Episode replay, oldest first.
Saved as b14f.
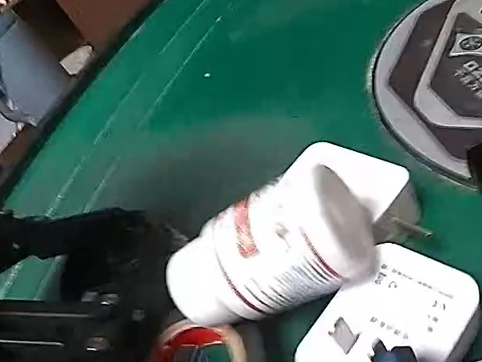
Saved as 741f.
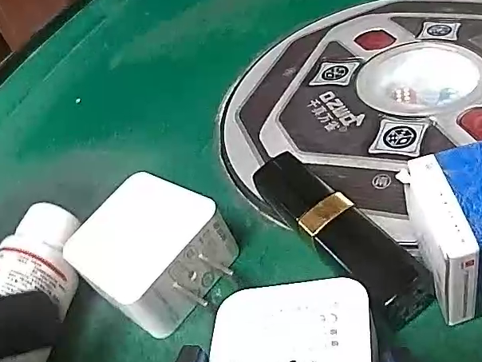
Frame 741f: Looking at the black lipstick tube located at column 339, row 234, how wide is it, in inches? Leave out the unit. 0.6
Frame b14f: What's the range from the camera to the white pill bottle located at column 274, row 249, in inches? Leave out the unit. 5.6
